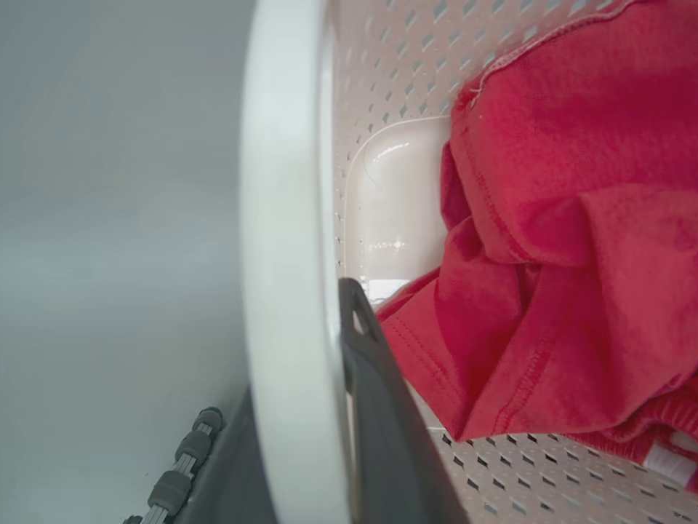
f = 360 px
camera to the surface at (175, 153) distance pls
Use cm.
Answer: ~33 cm
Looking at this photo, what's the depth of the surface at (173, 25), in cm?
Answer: ~34 cm
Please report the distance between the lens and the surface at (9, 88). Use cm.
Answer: ~31 cm
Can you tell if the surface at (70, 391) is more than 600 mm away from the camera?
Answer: no
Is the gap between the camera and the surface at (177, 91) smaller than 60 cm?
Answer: yes
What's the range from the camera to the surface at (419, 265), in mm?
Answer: ~213 mm
